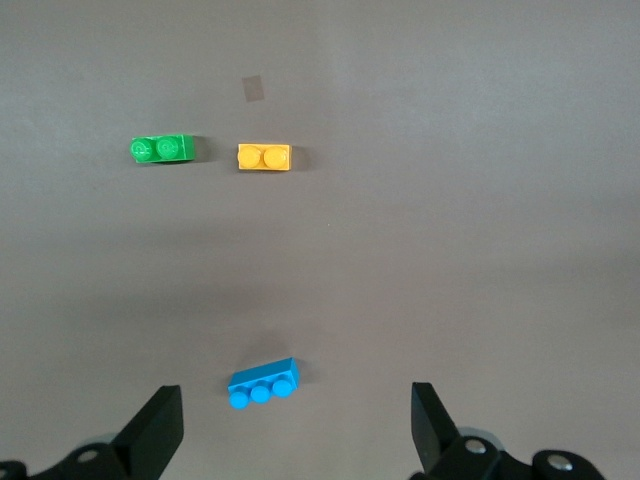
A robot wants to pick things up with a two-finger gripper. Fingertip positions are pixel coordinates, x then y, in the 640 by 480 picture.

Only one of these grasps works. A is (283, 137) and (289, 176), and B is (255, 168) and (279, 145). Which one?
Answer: A

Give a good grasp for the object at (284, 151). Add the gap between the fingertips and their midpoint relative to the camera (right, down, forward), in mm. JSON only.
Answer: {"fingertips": [[266, 137], [267, 177]], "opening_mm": 50, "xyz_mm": [-72, -111, 494]}

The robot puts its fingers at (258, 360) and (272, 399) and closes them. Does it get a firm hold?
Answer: Yes

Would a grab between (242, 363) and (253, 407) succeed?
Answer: Yes

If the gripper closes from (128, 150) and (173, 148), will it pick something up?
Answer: No

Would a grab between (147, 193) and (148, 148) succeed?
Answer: No

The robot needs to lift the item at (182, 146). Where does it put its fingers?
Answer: [[161, 128], [167, 169]]

